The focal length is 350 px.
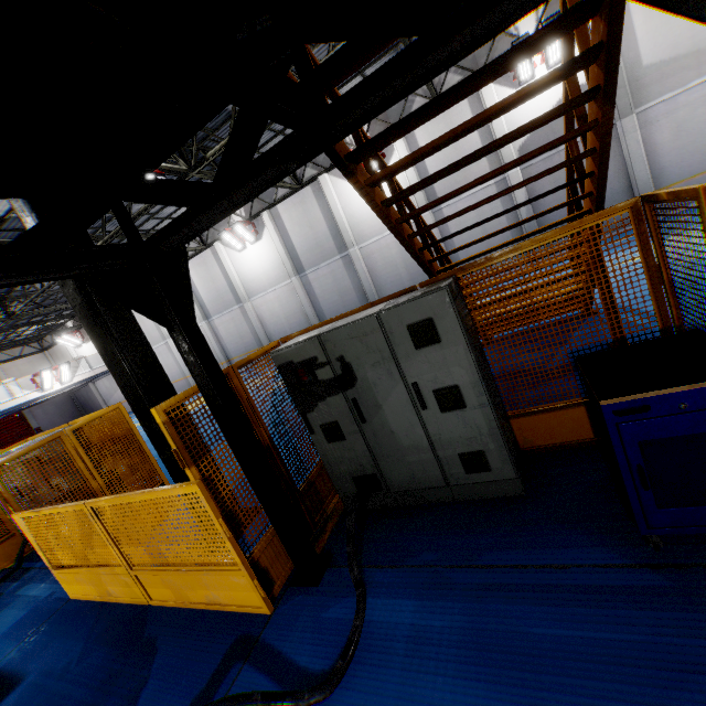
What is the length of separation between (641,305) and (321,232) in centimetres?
1535

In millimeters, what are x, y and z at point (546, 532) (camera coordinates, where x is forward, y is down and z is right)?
(2980, 1514, 1635)

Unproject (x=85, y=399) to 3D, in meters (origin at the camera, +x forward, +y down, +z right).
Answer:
(33.09, 4.40, -25.08)

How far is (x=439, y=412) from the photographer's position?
346cm

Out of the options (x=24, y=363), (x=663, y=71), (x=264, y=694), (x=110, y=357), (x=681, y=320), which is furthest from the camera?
(x=24, y=363)

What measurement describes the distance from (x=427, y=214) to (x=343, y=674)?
669 inches

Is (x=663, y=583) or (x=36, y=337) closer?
(x=663, y=583)

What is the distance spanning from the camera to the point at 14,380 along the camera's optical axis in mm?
20703

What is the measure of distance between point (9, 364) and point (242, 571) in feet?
128

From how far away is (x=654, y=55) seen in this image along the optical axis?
12438mm

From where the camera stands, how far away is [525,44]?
8.13 feet

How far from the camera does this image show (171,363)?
26828 millimetres

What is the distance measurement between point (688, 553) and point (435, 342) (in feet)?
7.42

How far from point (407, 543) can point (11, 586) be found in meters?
7.82

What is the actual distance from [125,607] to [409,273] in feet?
54.1

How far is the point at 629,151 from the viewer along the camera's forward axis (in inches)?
525

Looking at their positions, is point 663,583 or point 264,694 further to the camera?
point 264,694

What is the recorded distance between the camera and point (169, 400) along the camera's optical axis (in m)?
3.17

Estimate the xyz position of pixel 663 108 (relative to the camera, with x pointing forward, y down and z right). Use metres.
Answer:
(12.80, -8.86, 11.26)

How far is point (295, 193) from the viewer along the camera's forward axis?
18.8 m

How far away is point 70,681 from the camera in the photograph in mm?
3643

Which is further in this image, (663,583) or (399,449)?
(399,449)

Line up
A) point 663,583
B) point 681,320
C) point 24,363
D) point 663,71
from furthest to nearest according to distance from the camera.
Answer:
point 24,363
point 663,71
point 681,320
point 663,583
